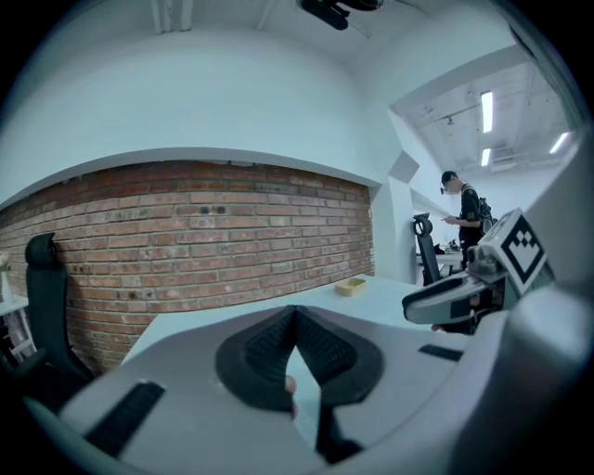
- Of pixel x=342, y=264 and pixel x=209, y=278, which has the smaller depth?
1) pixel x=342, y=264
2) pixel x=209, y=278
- 2
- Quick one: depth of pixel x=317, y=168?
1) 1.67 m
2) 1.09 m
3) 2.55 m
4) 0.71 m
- 4
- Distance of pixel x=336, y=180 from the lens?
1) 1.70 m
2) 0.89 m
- 2
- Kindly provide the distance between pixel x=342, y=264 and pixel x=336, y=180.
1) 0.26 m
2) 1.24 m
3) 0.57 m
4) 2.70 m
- 3
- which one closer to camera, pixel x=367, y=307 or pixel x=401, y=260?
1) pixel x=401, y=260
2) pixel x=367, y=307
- 2
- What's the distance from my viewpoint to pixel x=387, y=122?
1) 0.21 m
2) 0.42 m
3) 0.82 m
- 3
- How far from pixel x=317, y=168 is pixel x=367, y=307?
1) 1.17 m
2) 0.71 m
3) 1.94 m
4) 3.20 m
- 2
